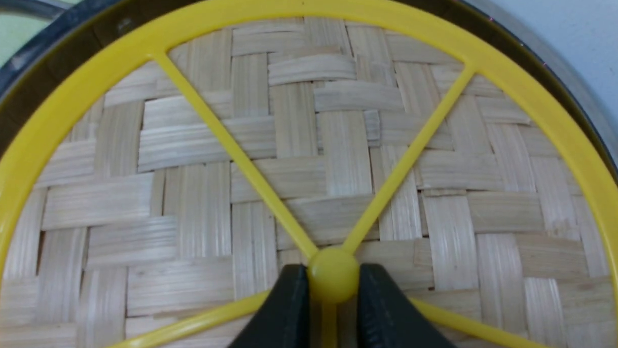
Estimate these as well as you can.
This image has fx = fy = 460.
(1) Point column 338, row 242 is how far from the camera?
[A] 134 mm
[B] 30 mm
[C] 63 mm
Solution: [A]
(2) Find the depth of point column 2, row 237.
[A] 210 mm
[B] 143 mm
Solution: [B]
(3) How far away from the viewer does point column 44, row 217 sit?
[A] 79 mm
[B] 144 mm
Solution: [B]
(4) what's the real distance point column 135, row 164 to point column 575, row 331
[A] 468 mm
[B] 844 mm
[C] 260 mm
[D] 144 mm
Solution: [D]
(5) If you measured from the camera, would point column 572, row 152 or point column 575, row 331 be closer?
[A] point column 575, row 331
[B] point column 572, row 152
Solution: [A]
